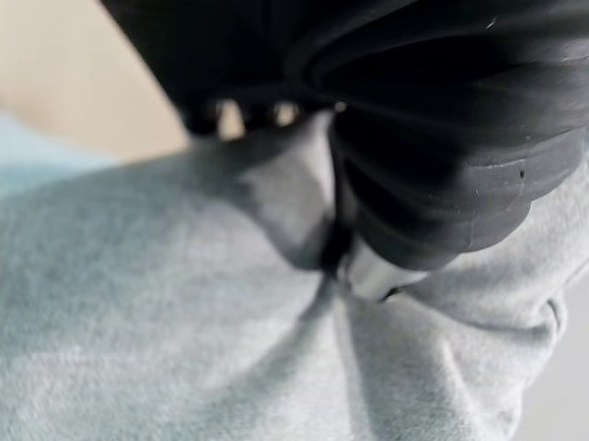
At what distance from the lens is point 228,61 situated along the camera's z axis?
0.252 ft

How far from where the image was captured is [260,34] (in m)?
0.064

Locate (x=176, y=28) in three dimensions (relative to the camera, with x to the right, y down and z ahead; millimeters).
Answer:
(-30, -50, 69)

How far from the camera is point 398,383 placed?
9.1 cm

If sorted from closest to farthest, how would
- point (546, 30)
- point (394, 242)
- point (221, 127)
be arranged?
1. point (546, 30)
2. point (394, 242)
3. point (221, 127)

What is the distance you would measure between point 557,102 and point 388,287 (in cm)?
5.6

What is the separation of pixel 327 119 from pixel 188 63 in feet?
0.152

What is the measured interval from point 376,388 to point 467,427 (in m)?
0.027

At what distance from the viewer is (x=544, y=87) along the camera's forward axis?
4.6 centimetres

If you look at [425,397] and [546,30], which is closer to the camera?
[546,30]

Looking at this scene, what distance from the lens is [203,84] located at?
0.084m

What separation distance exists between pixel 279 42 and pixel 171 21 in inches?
1.14

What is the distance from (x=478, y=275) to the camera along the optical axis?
9.4cm

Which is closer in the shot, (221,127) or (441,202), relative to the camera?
(441,202)

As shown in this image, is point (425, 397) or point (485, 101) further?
point (425, 397)

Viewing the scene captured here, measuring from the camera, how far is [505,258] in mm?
92

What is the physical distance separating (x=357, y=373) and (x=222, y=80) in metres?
0.099

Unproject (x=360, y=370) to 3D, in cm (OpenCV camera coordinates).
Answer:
(1.9, 4.4, 9.5)

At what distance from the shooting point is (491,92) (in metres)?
0.047

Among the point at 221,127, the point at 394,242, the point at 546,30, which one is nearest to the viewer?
the point at 546,30

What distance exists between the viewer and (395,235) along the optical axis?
0.209 ft

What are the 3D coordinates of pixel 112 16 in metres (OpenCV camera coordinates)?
(-0.045, -0.053, 0.068)

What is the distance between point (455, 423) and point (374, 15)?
103 mm
